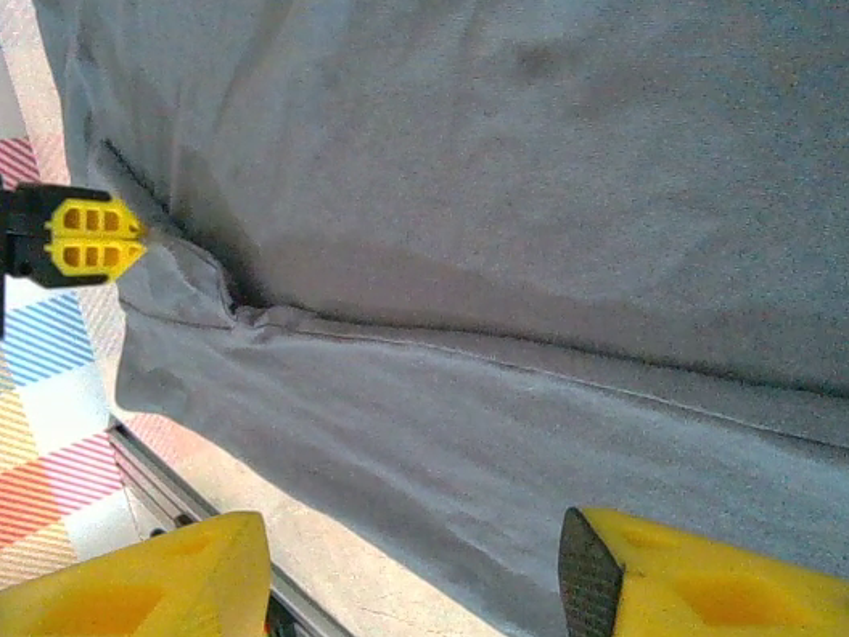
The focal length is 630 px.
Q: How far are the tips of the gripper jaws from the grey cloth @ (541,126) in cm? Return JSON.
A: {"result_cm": 12.7}
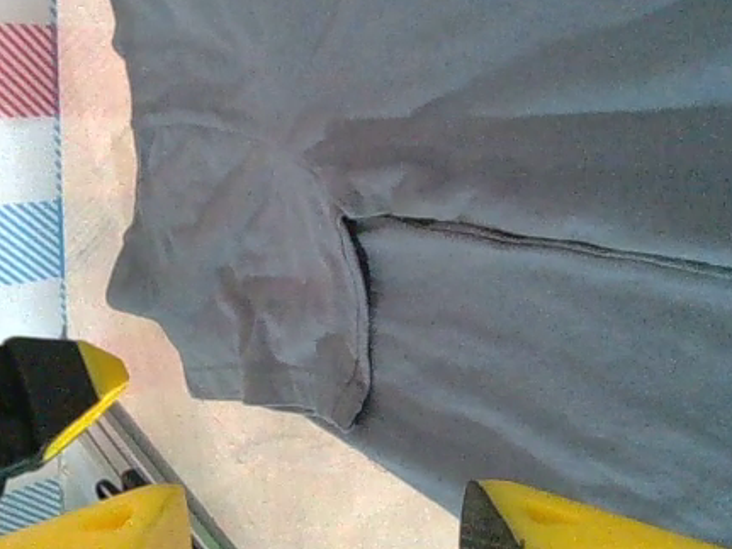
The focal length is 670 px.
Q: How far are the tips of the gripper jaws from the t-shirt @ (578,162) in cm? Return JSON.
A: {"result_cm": 16.3}
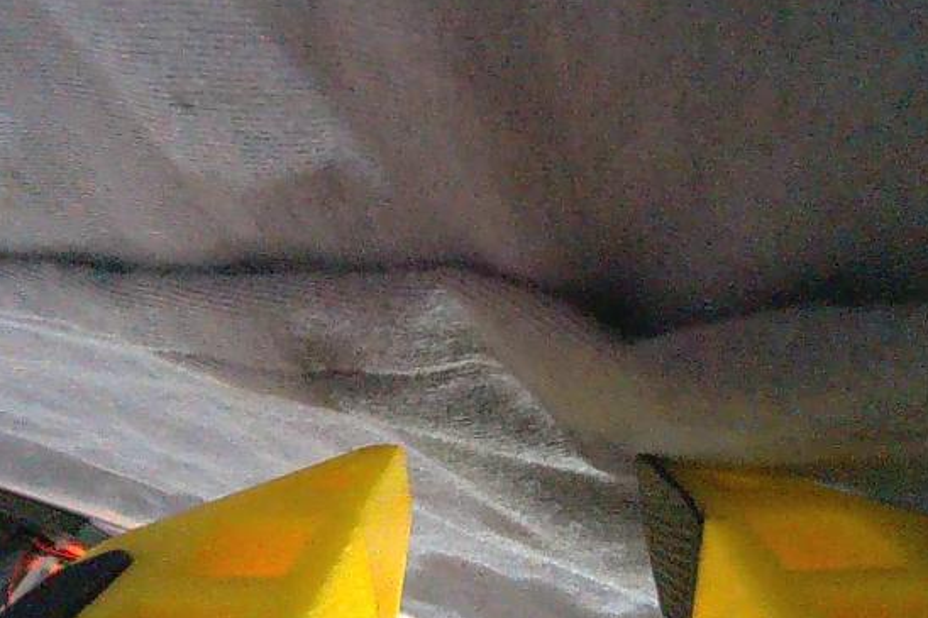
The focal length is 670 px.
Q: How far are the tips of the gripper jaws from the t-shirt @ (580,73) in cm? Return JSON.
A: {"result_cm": 6.0}
